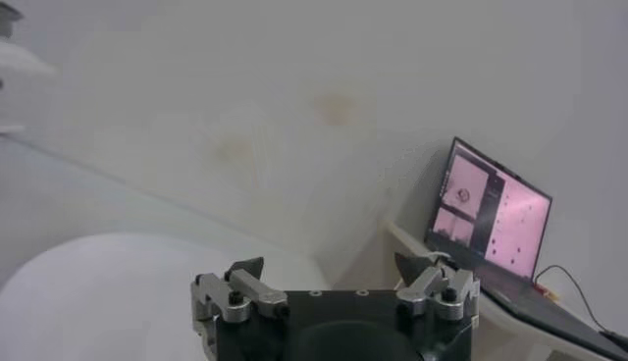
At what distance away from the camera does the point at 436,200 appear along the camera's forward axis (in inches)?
28.63

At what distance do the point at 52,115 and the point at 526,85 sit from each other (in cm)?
104.5

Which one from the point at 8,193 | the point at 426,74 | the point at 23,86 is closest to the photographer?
the point at 8,193

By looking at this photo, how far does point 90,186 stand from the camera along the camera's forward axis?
535 mm

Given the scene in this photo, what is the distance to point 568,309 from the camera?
0.950 metres

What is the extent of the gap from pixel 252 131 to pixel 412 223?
45.2 centimetres

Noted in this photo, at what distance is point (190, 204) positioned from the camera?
2.157 ft

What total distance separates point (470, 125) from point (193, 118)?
64.7cm

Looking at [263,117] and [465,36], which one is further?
[465,36]

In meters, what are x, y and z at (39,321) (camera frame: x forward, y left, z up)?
(0.259, 0.224, -0.109)

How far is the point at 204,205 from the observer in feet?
2.189

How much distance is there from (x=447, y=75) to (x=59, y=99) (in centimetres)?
79.9

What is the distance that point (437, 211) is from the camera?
2.380 ft

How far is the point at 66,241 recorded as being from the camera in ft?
1.254

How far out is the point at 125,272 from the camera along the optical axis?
37.3 centimetres

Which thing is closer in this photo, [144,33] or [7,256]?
[7,256]

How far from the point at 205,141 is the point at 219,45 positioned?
0.188 m

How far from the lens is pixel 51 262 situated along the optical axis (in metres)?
0.314

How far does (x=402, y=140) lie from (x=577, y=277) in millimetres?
736

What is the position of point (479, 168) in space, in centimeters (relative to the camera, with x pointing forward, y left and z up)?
(78.9, -39.9, 4.5)

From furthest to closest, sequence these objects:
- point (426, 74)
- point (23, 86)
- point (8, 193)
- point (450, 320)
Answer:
point (426, 74), point (23, 86), point (8, 193), point (450, 320)

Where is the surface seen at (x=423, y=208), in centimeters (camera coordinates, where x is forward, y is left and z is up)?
(81.6, -27.0, -5.5)
